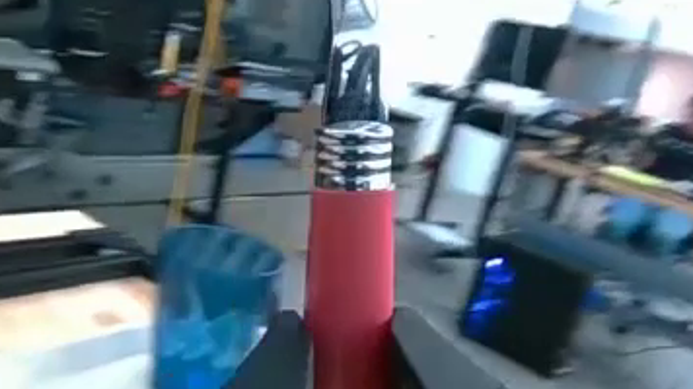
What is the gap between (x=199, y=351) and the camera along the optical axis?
0.399m

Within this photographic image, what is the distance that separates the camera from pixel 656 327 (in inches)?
119.80

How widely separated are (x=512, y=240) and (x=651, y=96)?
6.341 feet

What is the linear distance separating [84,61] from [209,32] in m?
0.669

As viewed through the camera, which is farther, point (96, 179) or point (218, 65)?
point (96, 179)

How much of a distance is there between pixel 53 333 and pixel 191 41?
7.985 feet

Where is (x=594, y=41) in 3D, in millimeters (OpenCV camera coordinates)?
(1533, -948, 4160)

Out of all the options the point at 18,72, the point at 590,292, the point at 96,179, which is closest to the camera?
the point at 18,72

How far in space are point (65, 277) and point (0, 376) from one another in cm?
16.8

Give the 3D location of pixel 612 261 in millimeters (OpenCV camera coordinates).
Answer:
(1121, 290, 2794)

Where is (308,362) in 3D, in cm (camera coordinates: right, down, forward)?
(-0.5, 2.3, 8.6)

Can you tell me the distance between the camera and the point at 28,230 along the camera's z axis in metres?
0.630

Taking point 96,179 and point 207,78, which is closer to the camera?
point 207,78

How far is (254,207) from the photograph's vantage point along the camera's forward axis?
4080 mm

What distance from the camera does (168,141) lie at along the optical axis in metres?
3.988

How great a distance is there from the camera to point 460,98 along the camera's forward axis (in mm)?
4013

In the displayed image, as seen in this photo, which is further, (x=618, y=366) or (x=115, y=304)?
(x=618, y=366)

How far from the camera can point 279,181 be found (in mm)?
4775

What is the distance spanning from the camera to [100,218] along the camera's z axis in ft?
10.460

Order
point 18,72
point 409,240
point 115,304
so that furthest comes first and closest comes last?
point 409,240 → point 18,72 → point 115,304

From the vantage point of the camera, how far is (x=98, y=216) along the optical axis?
3209 millimetres

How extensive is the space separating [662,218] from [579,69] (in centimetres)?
159.3
